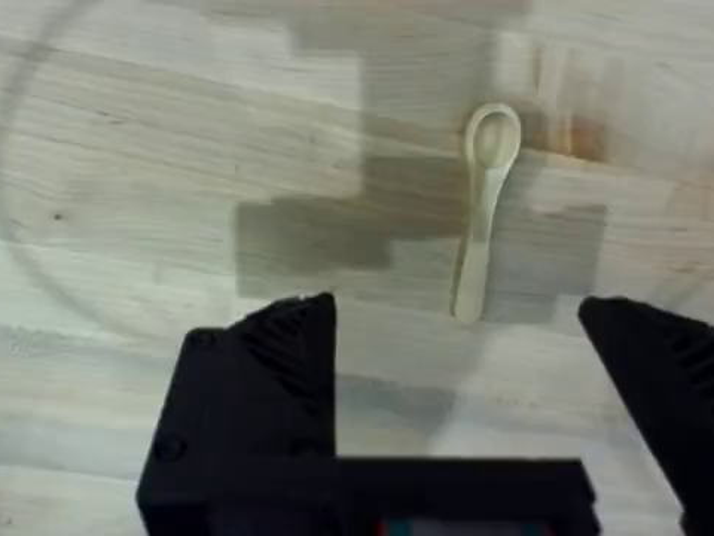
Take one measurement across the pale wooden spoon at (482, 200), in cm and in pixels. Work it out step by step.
Real size ≈ 11.1 cm
Edges: (462, 321), (499, 103)
Apparent size = √((499 - 462)² + (321 - 103)²) = 221 px
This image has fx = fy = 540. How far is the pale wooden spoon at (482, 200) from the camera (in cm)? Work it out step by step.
Distance from the camera = focal length × real size / apparent size = 540 × 11.1 / 221 = 27.1 cm
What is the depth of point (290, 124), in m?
0.25
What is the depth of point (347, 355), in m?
0.29
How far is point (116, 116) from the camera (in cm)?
24.2
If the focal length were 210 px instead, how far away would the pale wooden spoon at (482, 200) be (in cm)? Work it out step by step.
Distance from the camera = focal length × real size / apparent size = 210 × 11.1 / 221 = 10.5 cm
